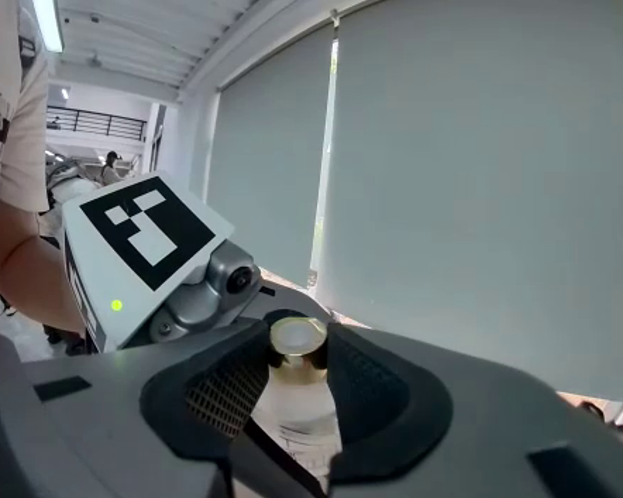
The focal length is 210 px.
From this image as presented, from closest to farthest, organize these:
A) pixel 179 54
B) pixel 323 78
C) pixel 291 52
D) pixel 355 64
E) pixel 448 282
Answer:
1. pixel 448 282
2. pixel 355 64
3. pixel 323 78
4. pixel 291 52
5. pixel 179 54

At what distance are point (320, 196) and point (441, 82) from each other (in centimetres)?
88.7

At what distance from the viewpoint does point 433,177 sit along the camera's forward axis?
83.8 centimetres

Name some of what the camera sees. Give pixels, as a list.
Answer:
- gold cap [299, 344]

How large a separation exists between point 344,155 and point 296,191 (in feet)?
1.361

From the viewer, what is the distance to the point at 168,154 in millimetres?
3011

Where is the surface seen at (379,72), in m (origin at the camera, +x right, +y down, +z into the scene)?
(0.389, -0.937, 0.898)

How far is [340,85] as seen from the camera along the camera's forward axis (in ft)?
3.495

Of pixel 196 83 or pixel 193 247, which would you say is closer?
pixel 193 247

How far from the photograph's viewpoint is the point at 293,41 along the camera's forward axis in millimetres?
1248

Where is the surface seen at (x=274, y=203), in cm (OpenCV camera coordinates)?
(-27.9, -33.5, 154.6)

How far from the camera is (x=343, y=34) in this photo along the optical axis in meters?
0.983

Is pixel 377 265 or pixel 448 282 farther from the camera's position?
pixel 377 265

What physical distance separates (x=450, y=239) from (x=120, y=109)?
9861mm

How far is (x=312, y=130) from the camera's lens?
1.245 meters

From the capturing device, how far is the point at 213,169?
2.242 metres

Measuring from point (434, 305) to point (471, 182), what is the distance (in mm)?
550

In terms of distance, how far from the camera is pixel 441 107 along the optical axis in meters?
0.752
